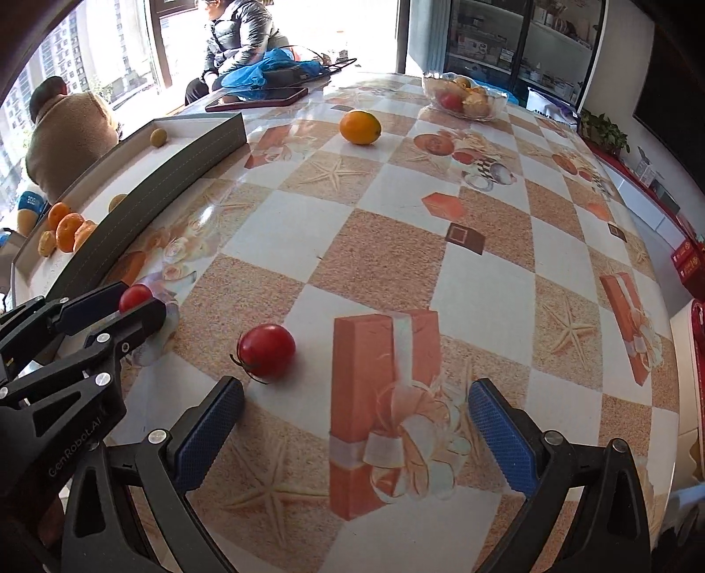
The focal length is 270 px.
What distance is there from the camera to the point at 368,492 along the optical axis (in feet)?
0.295

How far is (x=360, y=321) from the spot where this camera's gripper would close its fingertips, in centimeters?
2.7

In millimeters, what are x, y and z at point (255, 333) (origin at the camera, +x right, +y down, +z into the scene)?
(-40, 13, 102)

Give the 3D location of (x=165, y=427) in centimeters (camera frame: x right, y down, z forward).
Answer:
(-9.1, 6.1, 9.7)

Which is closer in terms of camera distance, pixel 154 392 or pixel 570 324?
pixel 154 392

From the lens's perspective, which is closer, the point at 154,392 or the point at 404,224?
the point at 154,392

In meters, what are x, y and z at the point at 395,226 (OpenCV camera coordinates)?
(0.024, -0.046, 0.163)

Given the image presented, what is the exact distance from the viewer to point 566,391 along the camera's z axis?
108 millimetres

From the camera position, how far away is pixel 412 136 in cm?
23.5

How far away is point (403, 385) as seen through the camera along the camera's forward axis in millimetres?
114

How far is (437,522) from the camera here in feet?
0.267

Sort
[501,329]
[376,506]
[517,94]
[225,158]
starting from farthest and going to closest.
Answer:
[517,94] → [225,158] → [501,329] → [376,506]

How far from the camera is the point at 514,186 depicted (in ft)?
0.655

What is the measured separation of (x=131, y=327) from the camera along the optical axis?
9.8 centimetres

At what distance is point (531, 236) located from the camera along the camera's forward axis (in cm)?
16.5

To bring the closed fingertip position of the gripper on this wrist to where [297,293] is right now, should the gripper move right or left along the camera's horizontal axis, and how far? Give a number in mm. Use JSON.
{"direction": "left", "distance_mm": 31}

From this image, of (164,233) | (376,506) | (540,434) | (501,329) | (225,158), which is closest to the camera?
(540,434)

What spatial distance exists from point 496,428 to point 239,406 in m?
0.102

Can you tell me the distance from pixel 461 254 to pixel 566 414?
0.112 meters

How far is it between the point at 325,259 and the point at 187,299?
0.274 ft

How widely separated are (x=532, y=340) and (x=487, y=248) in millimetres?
65

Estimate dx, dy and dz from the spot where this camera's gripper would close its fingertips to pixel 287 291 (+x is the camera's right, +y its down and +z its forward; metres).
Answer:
(-0.036, -0.041, 0.008)

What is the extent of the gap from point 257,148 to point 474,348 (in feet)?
0.812

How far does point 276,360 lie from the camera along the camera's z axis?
0.103 meters

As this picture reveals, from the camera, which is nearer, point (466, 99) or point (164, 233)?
point (164, 233)

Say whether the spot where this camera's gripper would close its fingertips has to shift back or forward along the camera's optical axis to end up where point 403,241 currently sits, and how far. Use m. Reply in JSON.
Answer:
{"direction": "forward", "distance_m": 0.027}

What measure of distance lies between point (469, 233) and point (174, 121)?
370 mm
